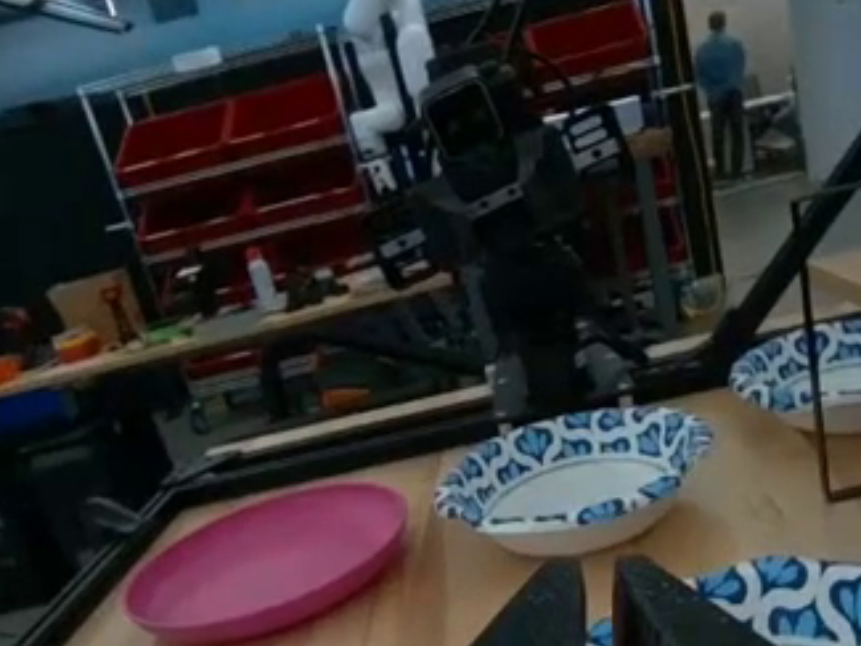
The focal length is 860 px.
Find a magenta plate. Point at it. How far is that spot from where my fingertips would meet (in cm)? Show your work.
Where the fingertips would meet: at (612, 603), depth: about 11.0 cm
Magenta plate: at (276, 562), depth: about 61.9 cm
Ahead = object depth - fingertip depth = 61.9 - 11.0 = 50.9 cm
Right of the fingertips: about -19.5 cm
Down from the fingertips: about 5.9 cm
Distance = sqrt(ahead^2 + right^2 + down^2) = sqrt(50.9^2 + (-19.5)^2 + 5.9^2) = 54.8 cm
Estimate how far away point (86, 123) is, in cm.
411.5
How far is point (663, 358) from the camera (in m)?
0.808
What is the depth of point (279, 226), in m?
3.838
